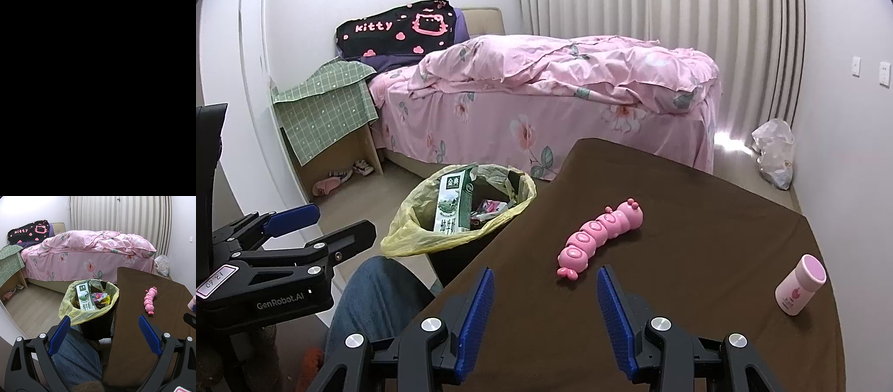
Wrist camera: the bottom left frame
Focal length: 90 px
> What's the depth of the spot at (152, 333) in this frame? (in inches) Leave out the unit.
2.8
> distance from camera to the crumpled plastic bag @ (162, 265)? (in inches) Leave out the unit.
57.9
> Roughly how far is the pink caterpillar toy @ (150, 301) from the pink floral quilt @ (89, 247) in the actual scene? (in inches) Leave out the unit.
21.8
